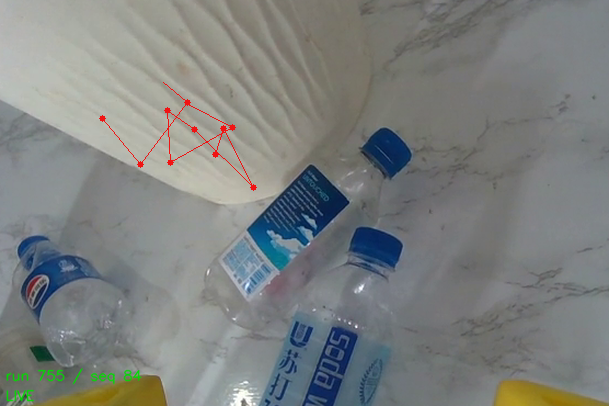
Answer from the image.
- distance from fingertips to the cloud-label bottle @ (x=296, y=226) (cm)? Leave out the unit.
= 18.4
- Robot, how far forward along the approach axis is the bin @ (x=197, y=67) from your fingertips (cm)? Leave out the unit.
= 15.6
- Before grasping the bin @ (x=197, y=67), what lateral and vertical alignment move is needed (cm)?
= 6.6 left / 5.9 up
